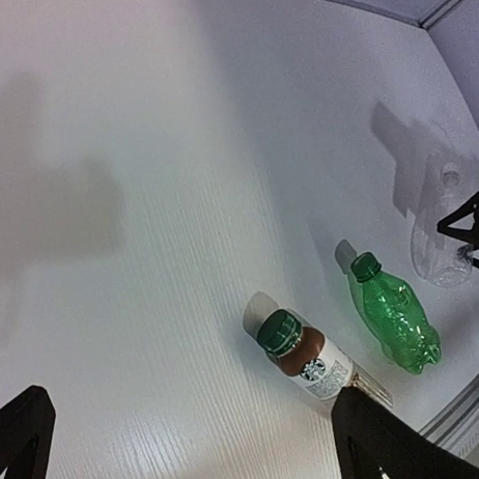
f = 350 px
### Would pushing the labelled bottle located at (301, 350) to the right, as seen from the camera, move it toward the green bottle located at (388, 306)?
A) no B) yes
B) yes

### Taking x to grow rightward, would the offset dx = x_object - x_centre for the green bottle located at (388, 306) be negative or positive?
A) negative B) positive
B) positive

